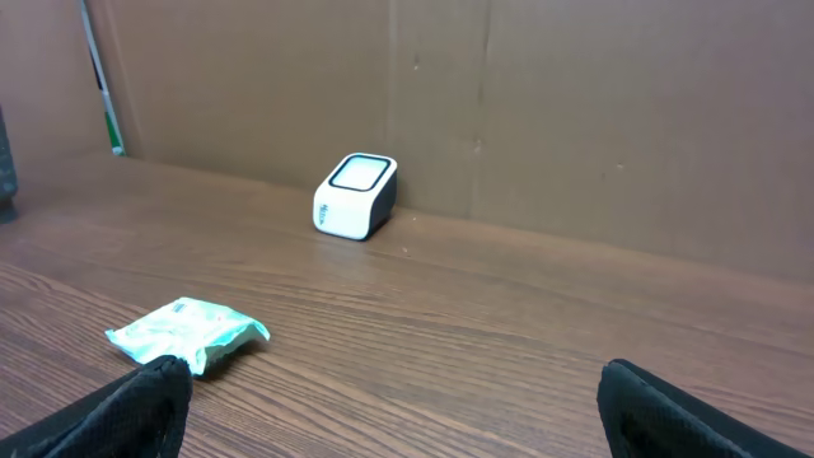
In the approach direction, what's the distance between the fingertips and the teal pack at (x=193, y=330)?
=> 20 centimetres ahead.
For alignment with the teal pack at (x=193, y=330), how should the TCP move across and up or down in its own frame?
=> The gripper should go 18 centimetres to the left and 15 centimetres down.
